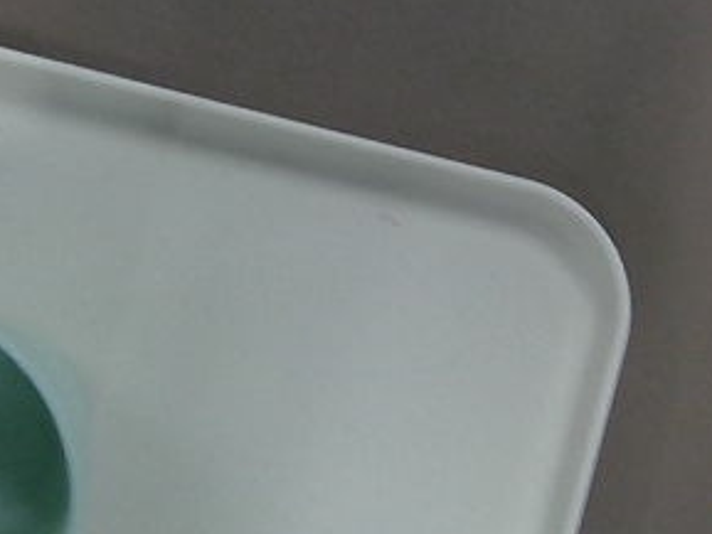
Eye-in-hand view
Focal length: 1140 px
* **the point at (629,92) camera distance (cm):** 30.8
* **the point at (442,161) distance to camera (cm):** 29.6
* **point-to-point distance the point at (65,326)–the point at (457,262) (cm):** 10.3
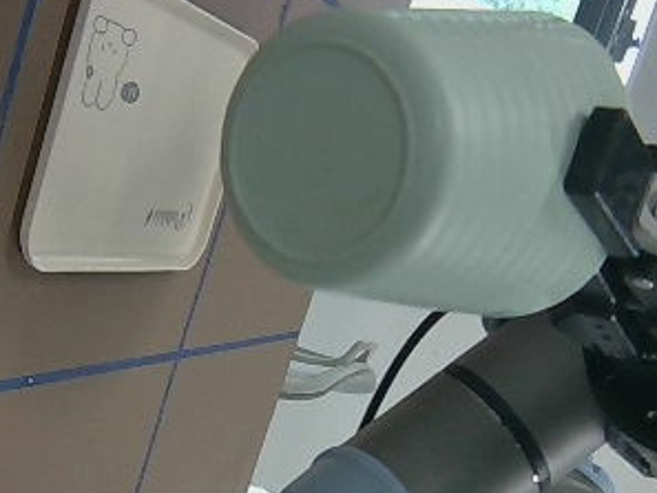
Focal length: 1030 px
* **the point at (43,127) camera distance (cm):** 71.6
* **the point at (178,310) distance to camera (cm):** 102.7
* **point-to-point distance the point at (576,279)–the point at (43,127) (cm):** 48.6
